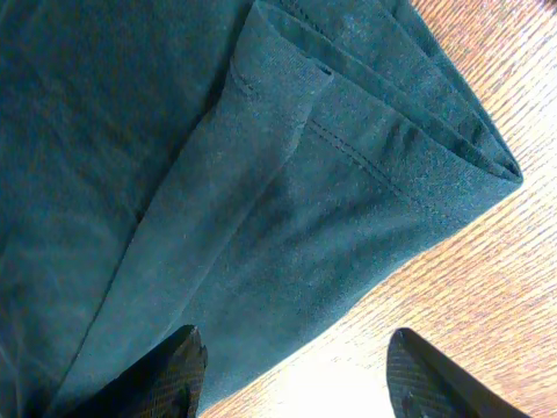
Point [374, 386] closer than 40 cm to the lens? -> yes
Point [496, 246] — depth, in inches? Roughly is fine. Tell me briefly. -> The distance between the lens and point [496, 246] is 6 in.
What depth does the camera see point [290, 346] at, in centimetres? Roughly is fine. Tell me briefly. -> The estimated depth of point [290, 346] from the camera is 20 cm.
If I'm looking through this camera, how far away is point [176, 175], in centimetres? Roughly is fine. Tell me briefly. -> The distance between the lens and point [176, 175] is 18 cm.
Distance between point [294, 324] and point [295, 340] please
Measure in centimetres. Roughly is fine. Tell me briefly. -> Point [294, 324] and point [295, 340] are 1 cm apart.
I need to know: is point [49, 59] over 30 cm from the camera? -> no
